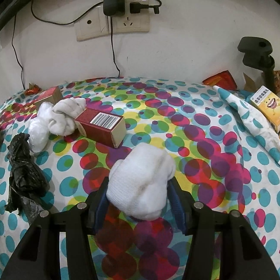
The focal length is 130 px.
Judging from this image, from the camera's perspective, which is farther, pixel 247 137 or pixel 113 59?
pixel 113 59

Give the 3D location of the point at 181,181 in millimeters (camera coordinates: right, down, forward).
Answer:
(42, 41, 126)

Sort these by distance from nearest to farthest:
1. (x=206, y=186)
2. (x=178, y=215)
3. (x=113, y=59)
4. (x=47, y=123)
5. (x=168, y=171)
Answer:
(x=178, y=215) < (x=168, y=171) < (x=206, y=186) < (x=47, y=123) < (x=113, y=59)

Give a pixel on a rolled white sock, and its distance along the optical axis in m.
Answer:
[143,181], 0.083 m

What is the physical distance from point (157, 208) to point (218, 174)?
0.296ft

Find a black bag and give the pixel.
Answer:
[25,172]

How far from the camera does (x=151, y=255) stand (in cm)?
7.9

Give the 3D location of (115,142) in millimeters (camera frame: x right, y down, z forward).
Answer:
(-29, 3, 150)

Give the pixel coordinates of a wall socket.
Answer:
[118,23]

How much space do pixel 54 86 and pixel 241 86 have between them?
54.4 cm

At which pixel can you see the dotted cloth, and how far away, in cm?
[204, 151], 14.9 cm

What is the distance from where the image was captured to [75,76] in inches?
12.05

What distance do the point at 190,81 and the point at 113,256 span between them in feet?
1.14

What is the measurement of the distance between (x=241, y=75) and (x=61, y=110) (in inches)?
15.35

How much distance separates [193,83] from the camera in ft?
0.91

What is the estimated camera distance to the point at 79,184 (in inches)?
5.00

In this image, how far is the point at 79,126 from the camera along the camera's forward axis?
0.16 m

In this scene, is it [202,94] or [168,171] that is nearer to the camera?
[168,171]

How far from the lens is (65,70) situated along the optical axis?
11.43 inches

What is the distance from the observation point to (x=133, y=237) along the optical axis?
0.300ft

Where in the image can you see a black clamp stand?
(258, 56)

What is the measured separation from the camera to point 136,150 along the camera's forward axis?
0.333ft

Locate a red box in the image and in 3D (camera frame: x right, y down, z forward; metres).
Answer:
(101,127), at (-0.042, -0.014, 0.141)
